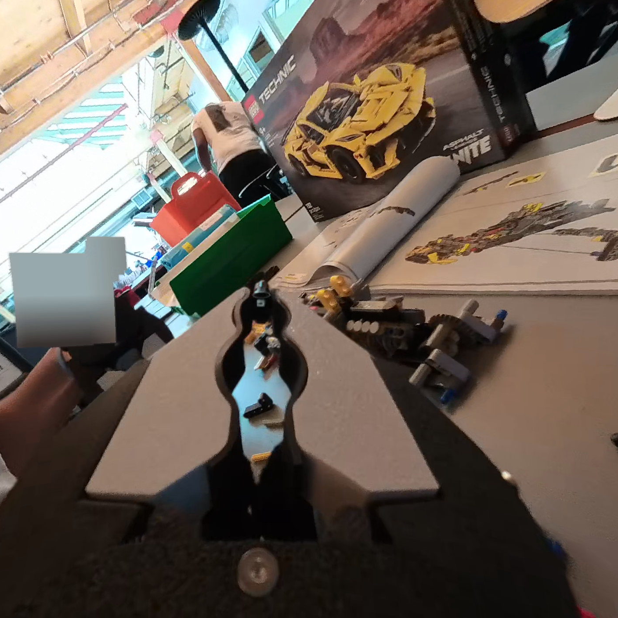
The estimated depth of the spot at pixel (538, 342) from the camera is 8.2 inches.
Between the spot at pixel (60, 382) and the spot at pixel (574, 309), the one that comes first in depth is the spot at pixel (574, 309).
From the spot at pixel (429, 133) to the spot at pixel (60, 382) it is 22.1 inches.
The nearer to the camera, of the spot at pixel (583, 149) and the spot at pixel (60, 69), is the spot at pixel (583, 149).
